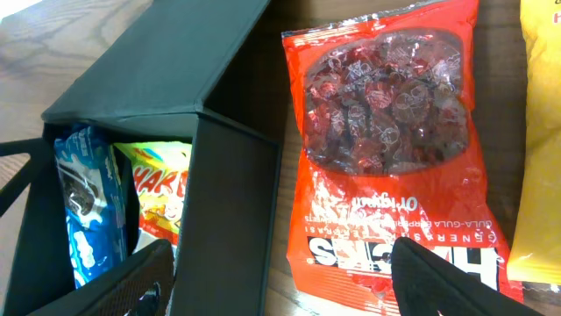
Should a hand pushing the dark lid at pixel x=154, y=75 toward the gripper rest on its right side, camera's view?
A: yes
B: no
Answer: B
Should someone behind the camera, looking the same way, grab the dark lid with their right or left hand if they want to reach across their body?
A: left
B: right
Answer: B
